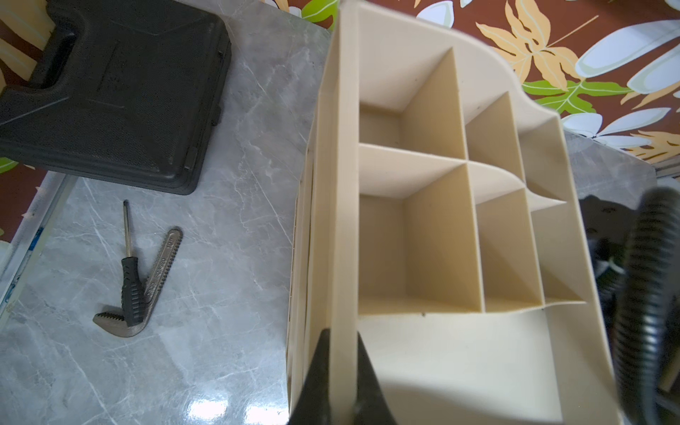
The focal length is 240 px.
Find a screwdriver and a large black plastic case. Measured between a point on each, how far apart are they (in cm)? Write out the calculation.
Screwdriver: at (133, 288), depth ≈ 27.5 cm
Large black plastic case: at (114, 114), depth ≈ 26.8 cm
Gap in the image plane ≈ 18.6 cm
Depth gap = 27.5 - 26.8 = 0.7 cm
Total distance = √(gap in the image plane² + depth gap²) = √(18.6² + 0.7²) = 18.6 cm
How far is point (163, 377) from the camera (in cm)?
28.2
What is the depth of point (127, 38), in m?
0.29
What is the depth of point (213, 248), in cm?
32.2
